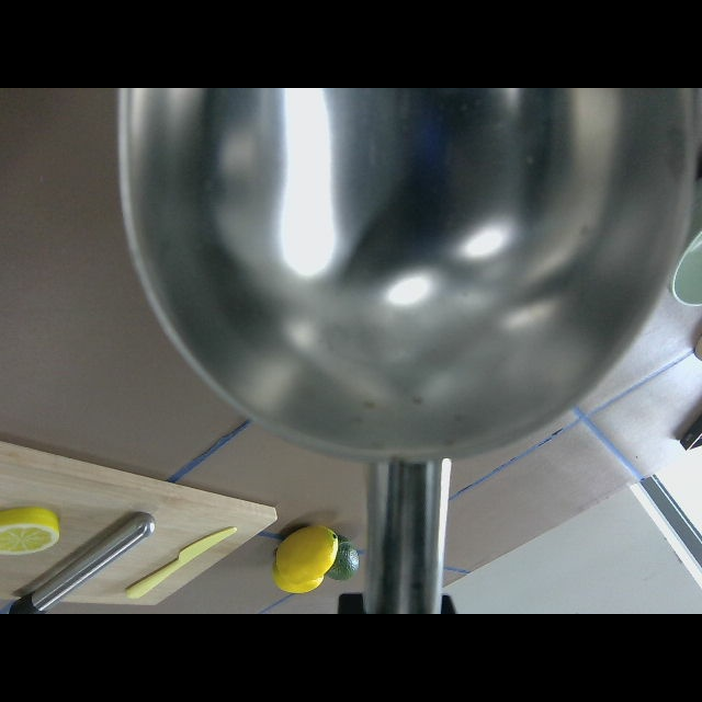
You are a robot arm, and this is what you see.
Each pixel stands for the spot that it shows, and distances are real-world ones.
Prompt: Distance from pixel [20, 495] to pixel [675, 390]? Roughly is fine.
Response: 79 cm

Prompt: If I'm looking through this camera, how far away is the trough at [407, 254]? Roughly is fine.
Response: 12 cm

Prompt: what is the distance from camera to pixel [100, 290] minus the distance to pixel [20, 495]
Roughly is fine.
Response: -10 cm

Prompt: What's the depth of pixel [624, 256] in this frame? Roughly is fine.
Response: 12 cm

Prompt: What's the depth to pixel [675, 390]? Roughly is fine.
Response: 71 cm

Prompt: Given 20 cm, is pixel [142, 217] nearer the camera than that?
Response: yes

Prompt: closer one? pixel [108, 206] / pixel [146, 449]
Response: pixel [108, 206]

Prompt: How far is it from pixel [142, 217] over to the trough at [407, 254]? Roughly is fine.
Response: 6 cm

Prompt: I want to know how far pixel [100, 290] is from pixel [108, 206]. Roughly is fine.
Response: 6 cm

